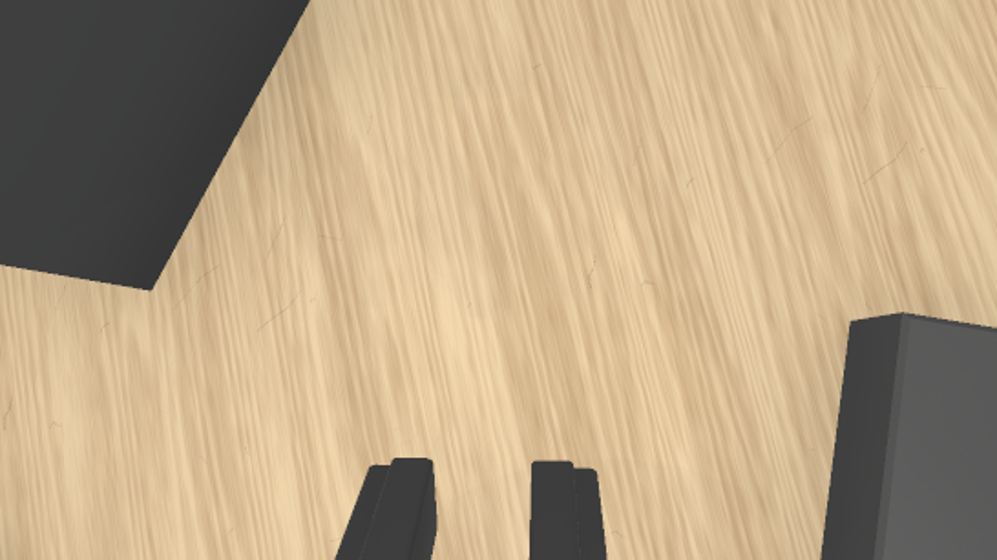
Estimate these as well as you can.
Based on the hand-eye camera, up or down to aim at the box at (110, 39)? up
If the gripper were to line up with the block at (970, 520), would it shift left or right? right
Quick sanity check: is the spot at pixel (340, 382) closer than 1 inch to the end effector tips? No.
Find the gripper displacement, left-right and up-down in the camera view, that aligns it with the spot at pixel (625, 365). (Unit: inches) right by 1.2, then up by 0.2
In image terms, is the box at (110, 39) left of the end effector? Yes.
How far does the arm still need to advance before the fingertips are even with the spot at pixel (625, 365) (inches)? 1.6
How big is the sideways gap from the hand to the spot at pixel (121, 311), and which way (inches)? left by 3.9
